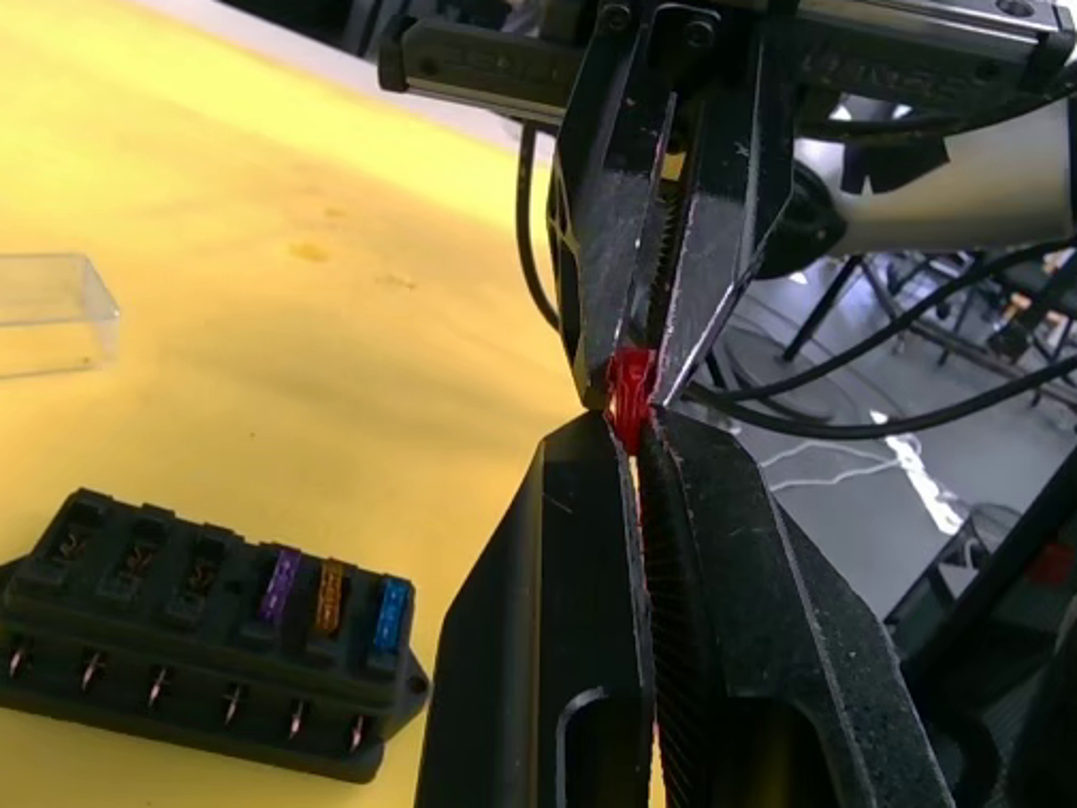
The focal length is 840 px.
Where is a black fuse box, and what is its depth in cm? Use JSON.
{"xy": [146, 623], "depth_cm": 18.0}
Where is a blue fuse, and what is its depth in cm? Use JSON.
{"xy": [397, 591], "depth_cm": 21.0}
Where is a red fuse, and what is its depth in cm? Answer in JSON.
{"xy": [634, 363], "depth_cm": 9.2}
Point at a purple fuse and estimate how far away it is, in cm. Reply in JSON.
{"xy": [286, 559], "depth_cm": 20.4}
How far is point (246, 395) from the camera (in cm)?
29.3
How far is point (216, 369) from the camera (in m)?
0.30
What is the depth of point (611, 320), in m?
0.11
